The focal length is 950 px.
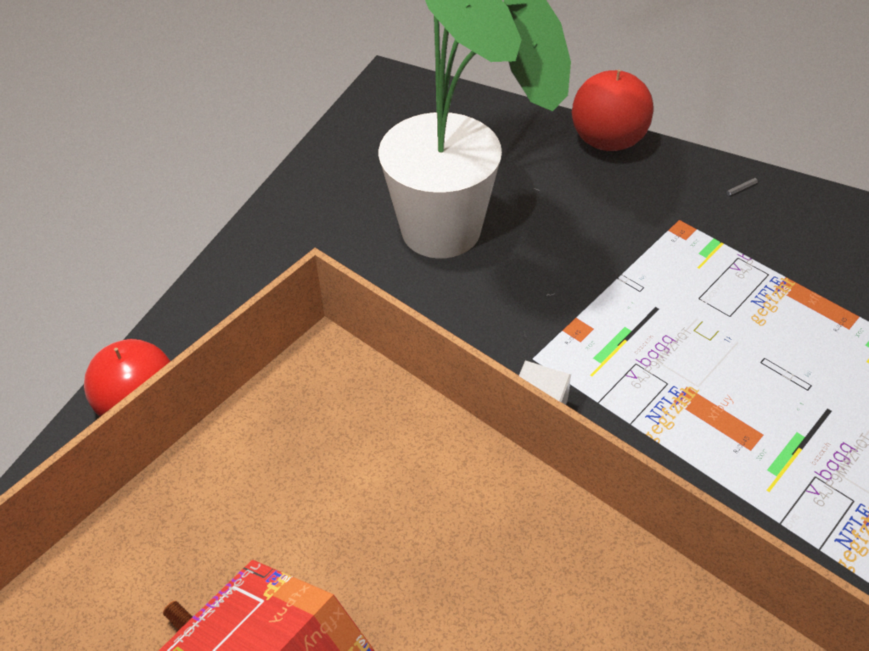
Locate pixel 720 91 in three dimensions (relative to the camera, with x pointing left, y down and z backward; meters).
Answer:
(-0.651, -0.532, -2.169)

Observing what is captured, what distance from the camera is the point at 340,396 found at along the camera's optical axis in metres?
0.729

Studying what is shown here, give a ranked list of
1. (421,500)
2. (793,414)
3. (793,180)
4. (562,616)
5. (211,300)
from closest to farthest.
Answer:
1. (562,616)
2. (421,500)
3. (793,414)
4. (211,300)
5. (793,180)

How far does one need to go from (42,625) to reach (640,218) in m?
0.576

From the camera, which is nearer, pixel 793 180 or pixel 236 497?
pixel 236 497

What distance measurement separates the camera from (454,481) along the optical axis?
2.227 feet

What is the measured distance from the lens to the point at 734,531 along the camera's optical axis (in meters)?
0.584

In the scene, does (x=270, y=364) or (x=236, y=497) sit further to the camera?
(x=270, y=364)

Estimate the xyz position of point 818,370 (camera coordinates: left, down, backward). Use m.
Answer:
(-0.298, 0.035, -0.741)

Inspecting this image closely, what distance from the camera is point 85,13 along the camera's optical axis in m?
2.415

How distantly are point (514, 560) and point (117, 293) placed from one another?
52.96 inches

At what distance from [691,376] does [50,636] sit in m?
0.490

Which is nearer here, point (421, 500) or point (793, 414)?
point (421, 500)

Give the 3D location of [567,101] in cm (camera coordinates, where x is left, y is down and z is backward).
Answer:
(-30.0, -50.7, -215.5)

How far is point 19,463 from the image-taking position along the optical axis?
2.288 feet

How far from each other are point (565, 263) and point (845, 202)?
270 mm

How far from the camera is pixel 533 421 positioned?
663 millimetres

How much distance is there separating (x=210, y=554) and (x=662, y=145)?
0.566 m

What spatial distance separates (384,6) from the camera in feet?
7.925

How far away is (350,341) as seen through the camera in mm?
763

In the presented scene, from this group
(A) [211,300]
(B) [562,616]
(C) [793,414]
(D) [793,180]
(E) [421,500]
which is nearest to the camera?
(B) [562,616]

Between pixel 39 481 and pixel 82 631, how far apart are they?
0.100 meters

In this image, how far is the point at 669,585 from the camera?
627mm
